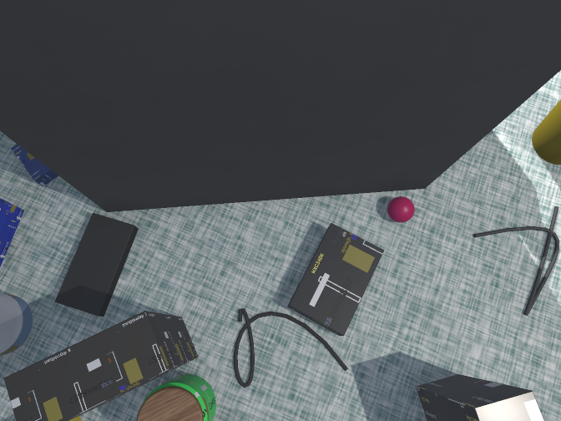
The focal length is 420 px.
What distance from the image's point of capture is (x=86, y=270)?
1.969 ft

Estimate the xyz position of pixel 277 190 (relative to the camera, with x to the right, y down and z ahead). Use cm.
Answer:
(-0.5, -3.0, 62.1)

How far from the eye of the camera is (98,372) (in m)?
0.398

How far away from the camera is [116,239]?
0.614 metres

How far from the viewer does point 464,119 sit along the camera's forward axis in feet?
1.489

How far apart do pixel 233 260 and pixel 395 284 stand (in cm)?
24.5

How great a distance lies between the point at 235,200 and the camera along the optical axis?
2.128 feet

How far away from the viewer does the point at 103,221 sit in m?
0.621

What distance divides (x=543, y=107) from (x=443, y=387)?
495 mm

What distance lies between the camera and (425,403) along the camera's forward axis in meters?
0.577

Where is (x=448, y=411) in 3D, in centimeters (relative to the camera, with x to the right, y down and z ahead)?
(19.6, 23.5, 50.4)

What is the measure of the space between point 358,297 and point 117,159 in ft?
1.192

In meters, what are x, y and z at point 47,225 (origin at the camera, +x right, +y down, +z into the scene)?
(-0.363, 0.024, 0.639)

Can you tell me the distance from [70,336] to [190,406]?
0.802ft

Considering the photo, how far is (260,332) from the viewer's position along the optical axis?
0.610 m

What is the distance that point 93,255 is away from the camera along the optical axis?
23.88 inches
